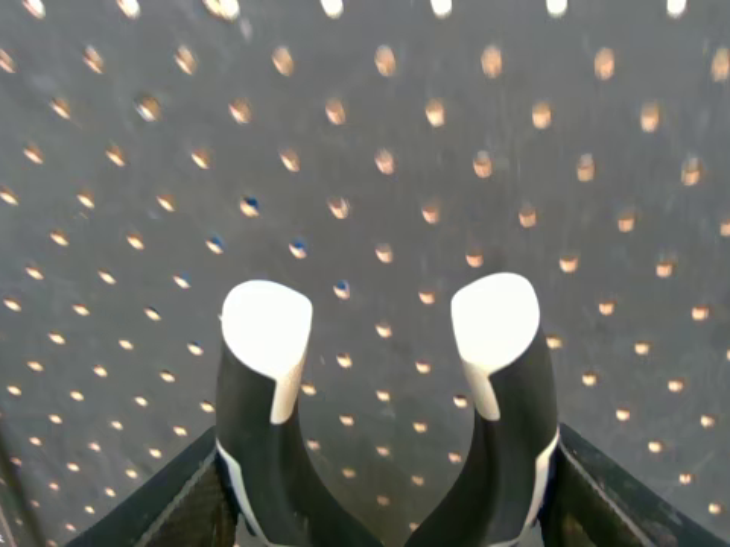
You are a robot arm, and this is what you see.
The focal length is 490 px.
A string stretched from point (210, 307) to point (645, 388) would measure 5.5 in.
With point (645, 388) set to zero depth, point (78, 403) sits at 1.5 in.
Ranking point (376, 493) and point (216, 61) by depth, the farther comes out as point (376, 493).
